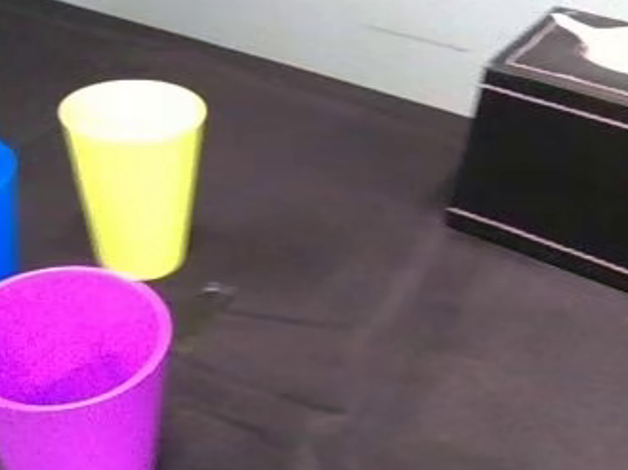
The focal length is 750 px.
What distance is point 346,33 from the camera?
2.878 ft

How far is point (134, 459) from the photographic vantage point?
0.746 ft

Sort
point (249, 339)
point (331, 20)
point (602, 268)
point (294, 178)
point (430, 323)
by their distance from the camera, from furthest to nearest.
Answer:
point (331, 20), point (294, 178), point (602, 268), point (430, 323), point (249, 339)

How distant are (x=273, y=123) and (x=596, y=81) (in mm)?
221

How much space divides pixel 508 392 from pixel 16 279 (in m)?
0.212

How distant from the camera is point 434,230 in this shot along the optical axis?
436mm

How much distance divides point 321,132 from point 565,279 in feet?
0.647

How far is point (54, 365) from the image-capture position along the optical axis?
0.849 feet

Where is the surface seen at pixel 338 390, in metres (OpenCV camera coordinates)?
(0.010, 0.067, 0.321)

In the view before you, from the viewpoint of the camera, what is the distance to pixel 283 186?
1.513 feet

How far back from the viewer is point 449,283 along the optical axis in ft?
1.294

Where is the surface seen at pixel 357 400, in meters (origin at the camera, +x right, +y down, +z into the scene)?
(0.018, 0.071, 0.318)

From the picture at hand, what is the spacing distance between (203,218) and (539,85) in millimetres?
186

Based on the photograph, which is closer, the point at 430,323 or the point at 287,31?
the point at 430,323

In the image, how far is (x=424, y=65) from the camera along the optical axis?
2.783 ft

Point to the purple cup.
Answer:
(62, 398)

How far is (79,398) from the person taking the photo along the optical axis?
0.893 ft

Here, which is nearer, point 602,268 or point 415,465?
point 415,465

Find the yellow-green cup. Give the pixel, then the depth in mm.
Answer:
(134,169), 326 mm
